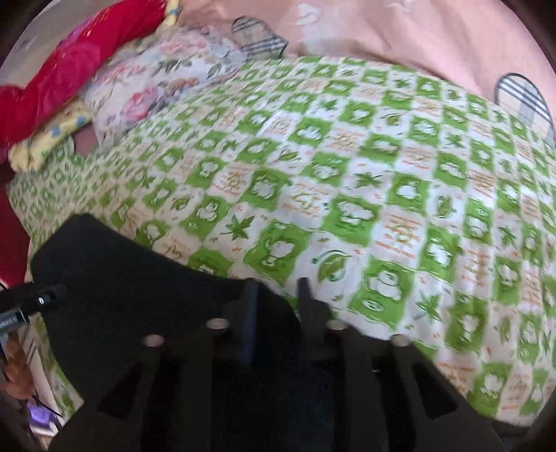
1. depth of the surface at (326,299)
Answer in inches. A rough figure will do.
4 inches
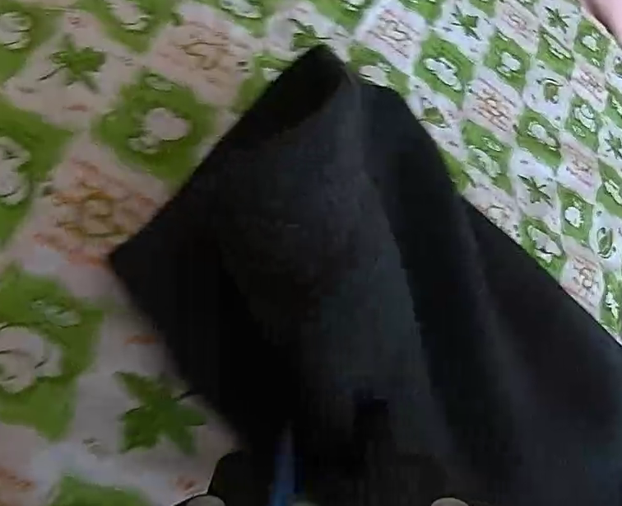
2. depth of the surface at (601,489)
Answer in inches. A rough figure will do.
8 inches
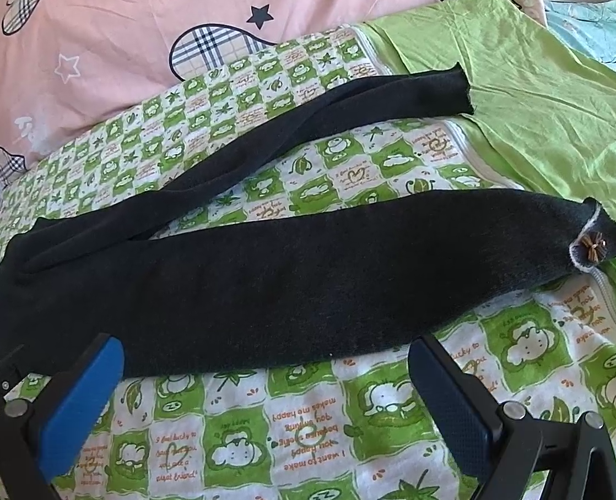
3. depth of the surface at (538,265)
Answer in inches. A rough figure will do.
5 inches
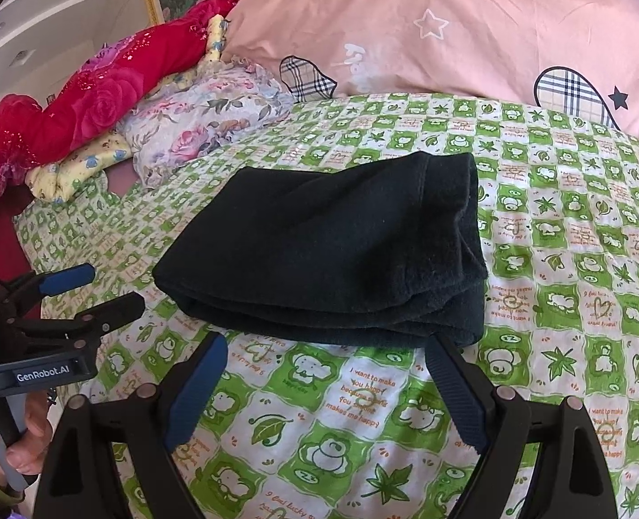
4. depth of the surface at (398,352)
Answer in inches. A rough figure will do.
6 inches
